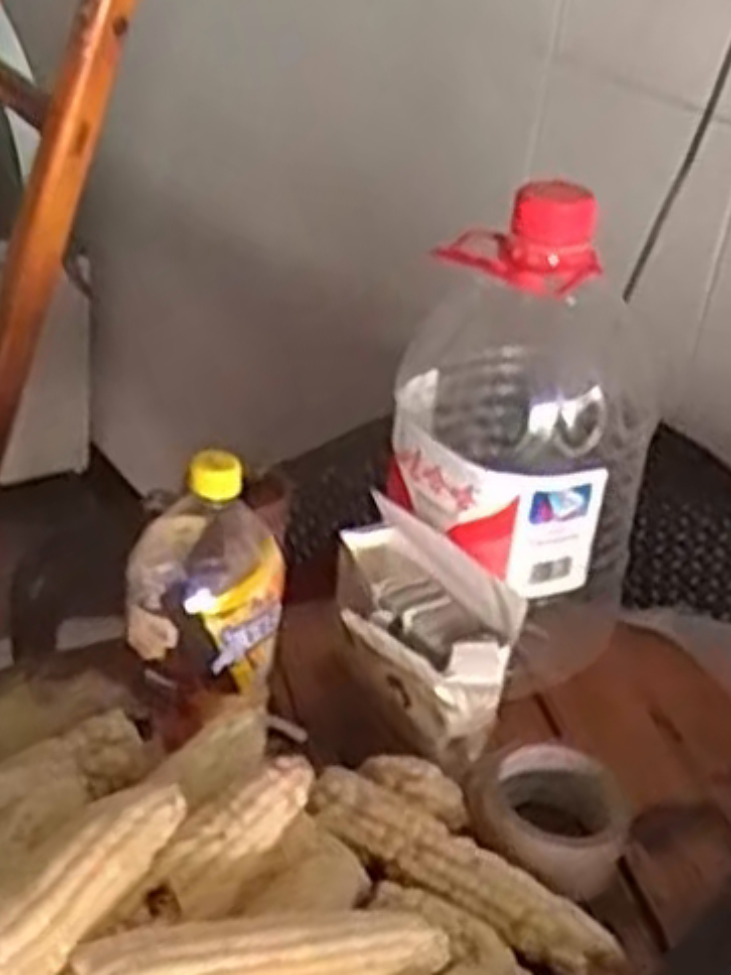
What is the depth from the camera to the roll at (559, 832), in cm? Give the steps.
Edge pixels: (479, 763), (619, 859)
Actual size across the line of sight ≈ 10.5 cm
Apparent size = √((619 - 479)² + (859 - 763)²) = 170 px
Focal length ≈ 1380 px
Depth = focal length · actual size / apparent size = 1380 · 10.5 / 170 = 85.2 cm
